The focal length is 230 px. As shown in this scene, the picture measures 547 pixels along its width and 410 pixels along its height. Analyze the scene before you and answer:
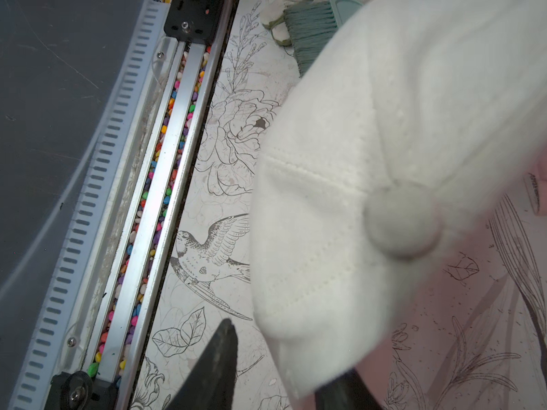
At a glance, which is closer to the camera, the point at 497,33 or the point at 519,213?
the point at 497,33

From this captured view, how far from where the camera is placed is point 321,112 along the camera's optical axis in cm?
8.2

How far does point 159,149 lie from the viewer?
1.000 feet

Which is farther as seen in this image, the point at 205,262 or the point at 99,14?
the point at 99,14

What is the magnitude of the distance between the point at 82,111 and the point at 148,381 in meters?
0.331

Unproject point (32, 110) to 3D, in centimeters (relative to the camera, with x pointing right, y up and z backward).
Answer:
(-33.5, 12.2, -31.5)

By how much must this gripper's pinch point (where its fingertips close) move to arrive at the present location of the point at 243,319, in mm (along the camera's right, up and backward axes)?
(-34, -72, -168)

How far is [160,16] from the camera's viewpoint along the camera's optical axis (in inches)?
12.99

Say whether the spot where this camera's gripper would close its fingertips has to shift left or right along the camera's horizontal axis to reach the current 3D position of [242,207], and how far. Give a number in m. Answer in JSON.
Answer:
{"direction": "left", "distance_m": 0.038}

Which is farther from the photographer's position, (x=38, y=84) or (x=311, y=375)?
(x=38, y=84)

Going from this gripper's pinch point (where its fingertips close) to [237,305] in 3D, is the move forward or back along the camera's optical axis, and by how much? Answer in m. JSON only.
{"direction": "forward", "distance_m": 0.171}

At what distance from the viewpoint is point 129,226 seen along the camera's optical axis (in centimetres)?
28.7

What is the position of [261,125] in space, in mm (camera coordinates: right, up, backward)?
(-15, 97, -301)

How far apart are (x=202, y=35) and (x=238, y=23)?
5.6 centimetres

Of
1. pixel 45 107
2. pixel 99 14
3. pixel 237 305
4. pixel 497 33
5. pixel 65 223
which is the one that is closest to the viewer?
pixel 497 33

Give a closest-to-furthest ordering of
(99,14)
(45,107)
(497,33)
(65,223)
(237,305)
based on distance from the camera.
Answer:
(497,33) → (237,305) → (65,223) → (45,107) → (99,14)

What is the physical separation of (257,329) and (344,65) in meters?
0.257

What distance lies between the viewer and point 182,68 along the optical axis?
0.324 m

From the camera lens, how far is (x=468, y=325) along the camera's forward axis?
253mm

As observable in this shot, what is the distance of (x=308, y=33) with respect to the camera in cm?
29.1

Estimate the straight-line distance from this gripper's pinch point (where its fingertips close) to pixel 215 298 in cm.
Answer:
19.3

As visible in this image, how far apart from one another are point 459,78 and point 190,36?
35.2cm

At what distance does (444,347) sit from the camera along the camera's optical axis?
250 millimetres

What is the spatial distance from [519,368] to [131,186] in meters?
0.476

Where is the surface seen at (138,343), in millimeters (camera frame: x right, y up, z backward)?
(-155, -149, -265)

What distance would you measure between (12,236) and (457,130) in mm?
445

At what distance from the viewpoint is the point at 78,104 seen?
314 mm
